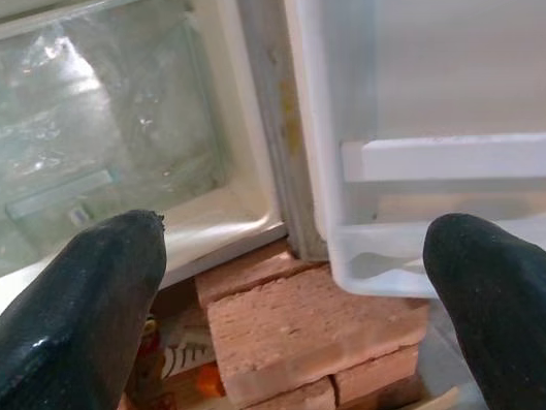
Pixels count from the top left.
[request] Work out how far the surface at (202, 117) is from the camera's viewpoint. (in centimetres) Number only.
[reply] 45.6
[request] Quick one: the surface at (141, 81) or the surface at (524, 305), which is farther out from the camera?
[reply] surface at (141, 81)
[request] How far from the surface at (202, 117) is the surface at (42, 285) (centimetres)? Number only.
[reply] 40.7
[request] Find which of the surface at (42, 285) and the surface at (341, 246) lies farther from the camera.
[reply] surface at (341, 246)
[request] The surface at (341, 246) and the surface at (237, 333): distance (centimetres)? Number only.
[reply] 18.0
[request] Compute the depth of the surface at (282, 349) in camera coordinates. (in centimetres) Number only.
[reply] 39.3
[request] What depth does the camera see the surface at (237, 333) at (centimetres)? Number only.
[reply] 41.3
